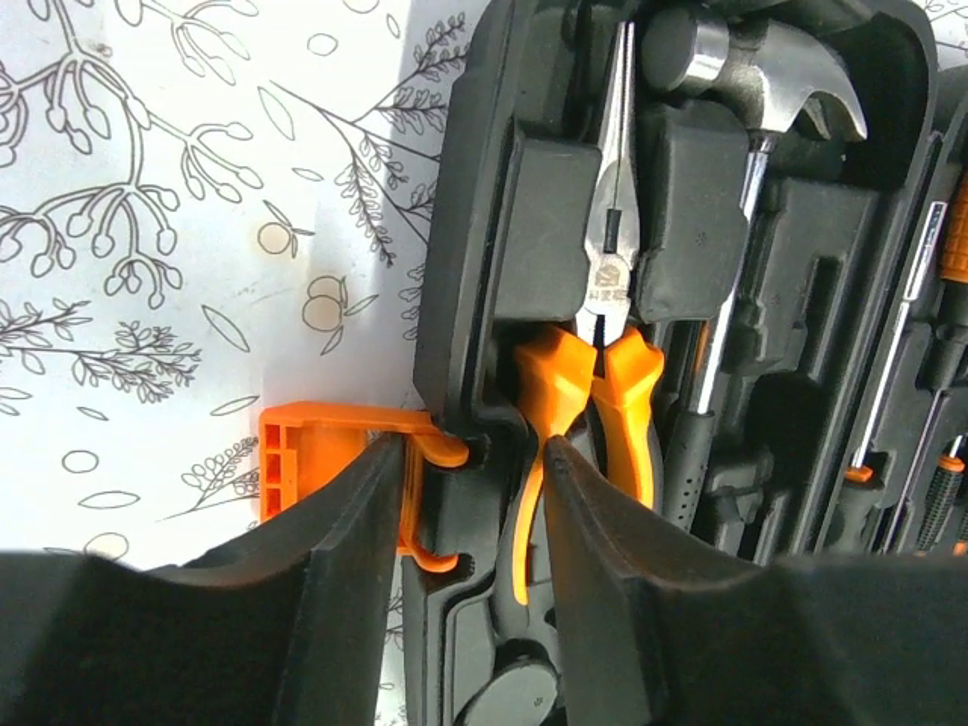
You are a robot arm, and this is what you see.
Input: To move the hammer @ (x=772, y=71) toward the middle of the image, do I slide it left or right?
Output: Left.
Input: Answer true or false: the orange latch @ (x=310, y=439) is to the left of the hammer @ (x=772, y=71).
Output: True.
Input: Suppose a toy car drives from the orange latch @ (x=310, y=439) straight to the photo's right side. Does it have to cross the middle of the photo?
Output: Yes.
